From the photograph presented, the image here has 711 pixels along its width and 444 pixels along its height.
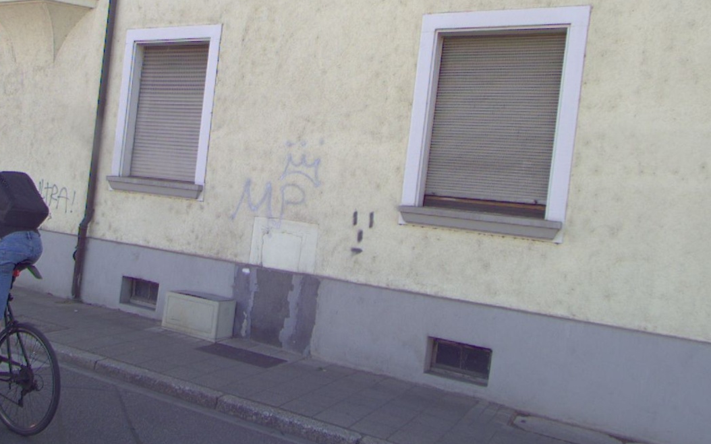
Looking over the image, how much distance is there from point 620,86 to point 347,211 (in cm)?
276

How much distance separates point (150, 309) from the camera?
817cm

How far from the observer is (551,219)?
6520mm

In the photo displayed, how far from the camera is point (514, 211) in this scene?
6800 mm

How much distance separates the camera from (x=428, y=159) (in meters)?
7.09

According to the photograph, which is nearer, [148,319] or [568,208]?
[568,208]

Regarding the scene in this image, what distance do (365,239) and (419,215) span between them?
0.67 meters

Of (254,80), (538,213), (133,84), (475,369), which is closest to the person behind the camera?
(538,213)

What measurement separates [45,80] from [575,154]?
7064mm

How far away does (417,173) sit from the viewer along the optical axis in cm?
701

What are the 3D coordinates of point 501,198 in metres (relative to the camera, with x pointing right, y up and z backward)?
(1.39, 0.22, -6.86)

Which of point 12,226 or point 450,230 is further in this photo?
point 450,230

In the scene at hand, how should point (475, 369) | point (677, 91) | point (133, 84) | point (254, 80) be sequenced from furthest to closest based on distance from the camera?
point (475, 369)
point (133, 84)
point (254, 80)
point (677, 91)

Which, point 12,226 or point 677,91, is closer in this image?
point 12,226

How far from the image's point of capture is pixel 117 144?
850cm

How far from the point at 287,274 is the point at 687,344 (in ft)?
12.3

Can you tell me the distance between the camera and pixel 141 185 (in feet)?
26.8

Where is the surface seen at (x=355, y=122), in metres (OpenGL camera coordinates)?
(-0.02, 1.03, -7.24)

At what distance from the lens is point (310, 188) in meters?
7.43

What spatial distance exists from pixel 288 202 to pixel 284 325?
1.33 metres

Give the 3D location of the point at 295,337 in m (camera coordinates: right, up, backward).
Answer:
(-0.67, -1.22, -7.30)

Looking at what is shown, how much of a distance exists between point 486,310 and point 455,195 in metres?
1.15

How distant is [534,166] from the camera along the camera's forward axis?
22.1 ft
